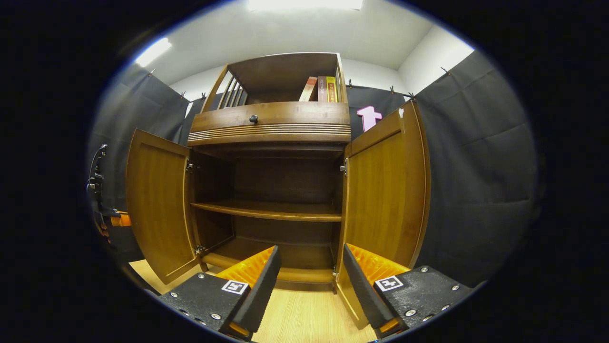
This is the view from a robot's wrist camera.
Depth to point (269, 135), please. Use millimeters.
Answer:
412 millimeters
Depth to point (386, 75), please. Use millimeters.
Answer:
1547 millimeters
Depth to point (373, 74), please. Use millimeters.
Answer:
1547 millimeters
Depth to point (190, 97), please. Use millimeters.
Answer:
1007 millimeters
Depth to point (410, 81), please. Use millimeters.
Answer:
1342 millimeters
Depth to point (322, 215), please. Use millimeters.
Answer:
448 millimeters
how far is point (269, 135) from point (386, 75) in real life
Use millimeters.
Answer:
2314 millimeters
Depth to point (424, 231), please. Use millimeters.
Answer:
123 millimeters
